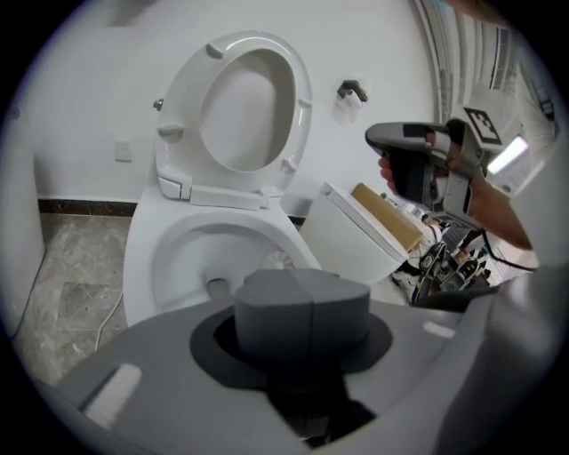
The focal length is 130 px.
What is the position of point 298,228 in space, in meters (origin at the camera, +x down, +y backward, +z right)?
(0.024, -1.214, 0.104)

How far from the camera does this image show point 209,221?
0.930 ft

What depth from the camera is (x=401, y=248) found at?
63.2cm

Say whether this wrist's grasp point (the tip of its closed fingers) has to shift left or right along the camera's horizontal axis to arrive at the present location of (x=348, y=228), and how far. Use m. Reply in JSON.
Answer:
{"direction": "right", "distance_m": 0.333}

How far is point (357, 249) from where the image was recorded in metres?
0.66

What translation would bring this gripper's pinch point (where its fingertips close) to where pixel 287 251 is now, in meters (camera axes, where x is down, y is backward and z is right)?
(0.012, -0.227, -0.006)

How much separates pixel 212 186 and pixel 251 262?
239 millimetres

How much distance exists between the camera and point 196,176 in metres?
0.25

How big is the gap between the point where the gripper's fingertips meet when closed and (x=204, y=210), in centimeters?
26.1

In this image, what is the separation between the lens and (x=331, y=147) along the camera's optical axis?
0.84 metres

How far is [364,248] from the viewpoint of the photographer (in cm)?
63.1

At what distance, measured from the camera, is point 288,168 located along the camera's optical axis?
36.5 centimetres

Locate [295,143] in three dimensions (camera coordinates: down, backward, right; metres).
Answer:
(-0.231, -0.337, 0.024)

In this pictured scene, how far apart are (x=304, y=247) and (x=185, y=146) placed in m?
0.35

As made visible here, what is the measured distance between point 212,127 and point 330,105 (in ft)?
2.45

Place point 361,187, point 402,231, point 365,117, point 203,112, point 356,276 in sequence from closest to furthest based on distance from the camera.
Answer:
1. point 203,112
2. point 356,276
3. point 365,117
4. point 402,231
5. point 361,187

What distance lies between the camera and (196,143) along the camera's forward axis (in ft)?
0.67

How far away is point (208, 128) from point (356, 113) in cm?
98.5

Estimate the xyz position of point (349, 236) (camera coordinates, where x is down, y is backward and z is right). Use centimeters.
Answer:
(5.9, -70.1, 34.9)

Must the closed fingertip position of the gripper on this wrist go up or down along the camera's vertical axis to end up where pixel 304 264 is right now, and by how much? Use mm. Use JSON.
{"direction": "down", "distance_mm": 35}

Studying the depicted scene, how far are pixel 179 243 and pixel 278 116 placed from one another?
1.303 ft

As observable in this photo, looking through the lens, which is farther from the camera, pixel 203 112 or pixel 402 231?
pixel 402 231

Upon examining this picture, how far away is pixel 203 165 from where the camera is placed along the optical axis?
23.9cm

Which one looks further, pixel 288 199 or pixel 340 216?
pixel 288 199

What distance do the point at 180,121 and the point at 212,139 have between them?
0.09m

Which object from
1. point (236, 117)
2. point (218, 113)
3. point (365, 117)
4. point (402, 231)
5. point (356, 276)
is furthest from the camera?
point (402, 231)

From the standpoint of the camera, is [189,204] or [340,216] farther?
[340,216]
